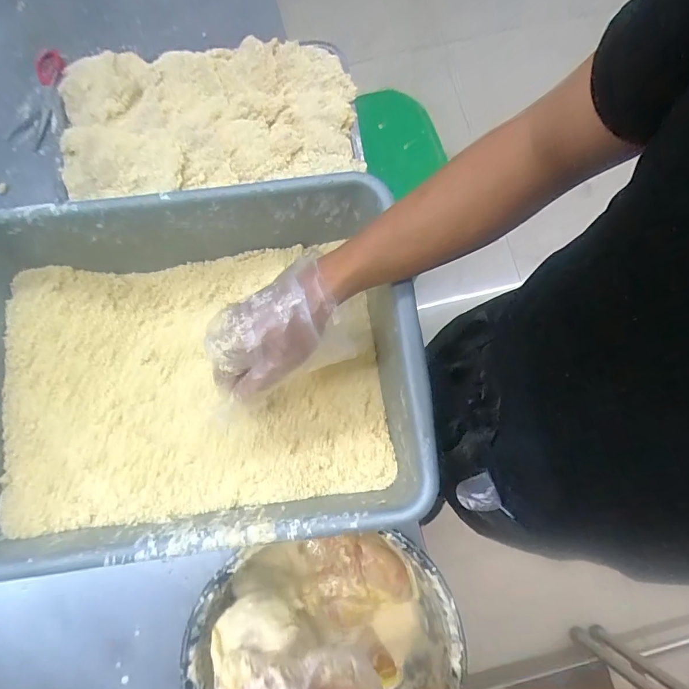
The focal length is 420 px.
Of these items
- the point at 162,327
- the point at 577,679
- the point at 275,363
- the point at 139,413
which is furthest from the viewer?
the point at 577,679

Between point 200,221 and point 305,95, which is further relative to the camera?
point 305,95

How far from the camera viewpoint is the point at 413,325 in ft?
1.320

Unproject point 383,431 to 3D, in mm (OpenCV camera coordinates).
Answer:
(42, 97, 463)

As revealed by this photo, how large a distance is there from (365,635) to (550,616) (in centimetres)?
119.8

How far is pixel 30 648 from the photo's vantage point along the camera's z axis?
44.9 centimetres

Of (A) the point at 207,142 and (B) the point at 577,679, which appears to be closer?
(A) the point at 207,142

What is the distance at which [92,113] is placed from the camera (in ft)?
1.684

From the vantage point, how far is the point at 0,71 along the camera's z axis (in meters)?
0.634

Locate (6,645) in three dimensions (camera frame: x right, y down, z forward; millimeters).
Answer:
(-375, 333, 448)

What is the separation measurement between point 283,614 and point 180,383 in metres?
0.275

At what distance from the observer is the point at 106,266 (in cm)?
50.5

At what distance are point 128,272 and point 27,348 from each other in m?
0.136

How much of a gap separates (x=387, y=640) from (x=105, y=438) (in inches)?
14.83

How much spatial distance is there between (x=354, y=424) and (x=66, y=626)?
39.2 centimetres

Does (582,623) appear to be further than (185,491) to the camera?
Yes

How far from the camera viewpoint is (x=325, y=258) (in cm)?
37.7

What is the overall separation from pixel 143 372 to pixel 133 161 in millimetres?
242

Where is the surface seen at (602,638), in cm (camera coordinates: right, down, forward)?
(78.0, 89.4, 122.9)

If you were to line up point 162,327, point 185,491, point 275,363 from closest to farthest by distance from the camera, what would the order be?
point 275,363
point 185,491
point 162,327

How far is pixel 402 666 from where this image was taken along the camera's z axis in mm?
434

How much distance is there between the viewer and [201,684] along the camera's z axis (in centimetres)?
34.6

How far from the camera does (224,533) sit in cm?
35.0
